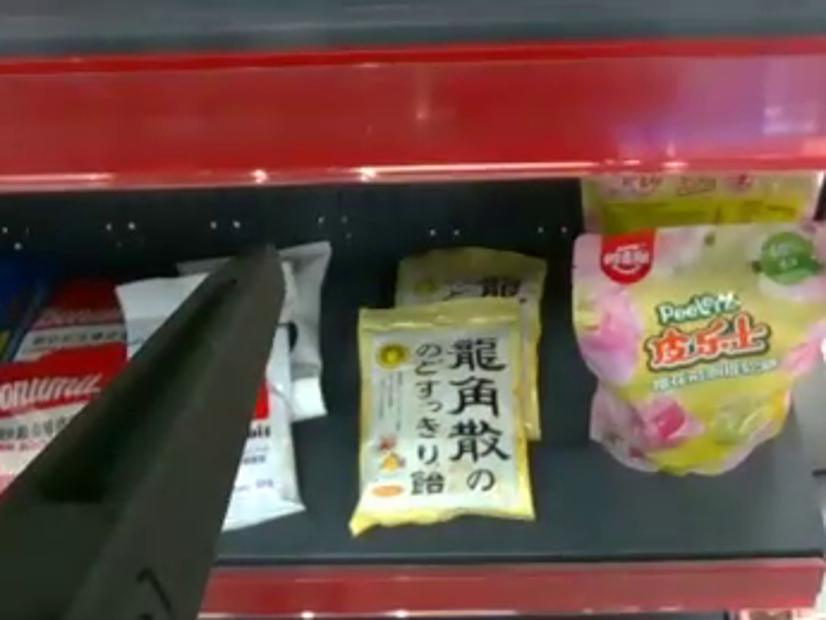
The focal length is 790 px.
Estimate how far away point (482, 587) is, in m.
0.56
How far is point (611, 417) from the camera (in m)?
0.57
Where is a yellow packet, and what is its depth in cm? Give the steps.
Location: (441, 350)
Endpoints: (363, 420), (518, 411)
Span in pixels = √((518 - 363)² + (420 - 411)²) = 155 px
True span ≈ 11.8 cm
Distance from the camera = focal length · true span / span in pixels = 790 · 11.8 / 155 = 60.1 cm
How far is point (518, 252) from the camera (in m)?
0.73
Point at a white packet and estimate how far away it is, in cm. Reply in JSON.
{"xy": [266, 491], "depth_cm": 57.5}
